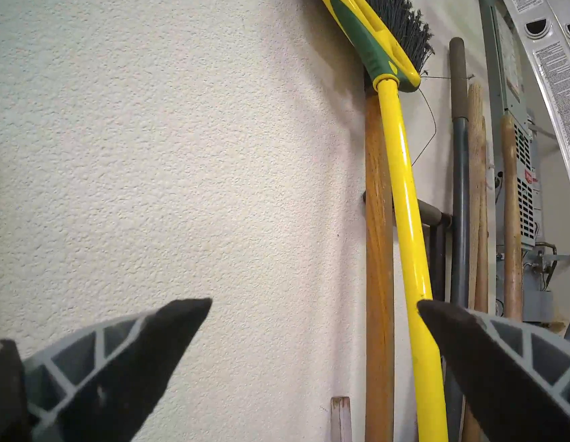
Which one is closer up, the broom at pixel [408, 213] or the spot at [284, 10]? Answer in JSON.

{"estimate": "broom at pixel [408, 213]"}

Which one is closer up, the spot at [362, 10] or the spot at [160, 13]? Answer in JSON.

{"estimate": "spot at [160, 13]"}

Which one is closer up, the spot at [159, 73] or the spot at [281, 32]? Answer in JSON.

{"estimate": "spot at [159, 73]"}

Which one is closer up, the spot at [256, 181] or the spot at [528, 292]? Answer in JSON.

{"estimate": "spot at [256, 181]"}

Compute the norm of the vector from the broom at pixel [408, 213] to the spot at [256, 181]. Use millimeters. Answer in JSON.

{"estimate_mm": 164}

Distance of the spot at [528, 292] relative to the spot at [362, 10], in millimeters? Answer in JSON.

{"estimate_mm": 1761}

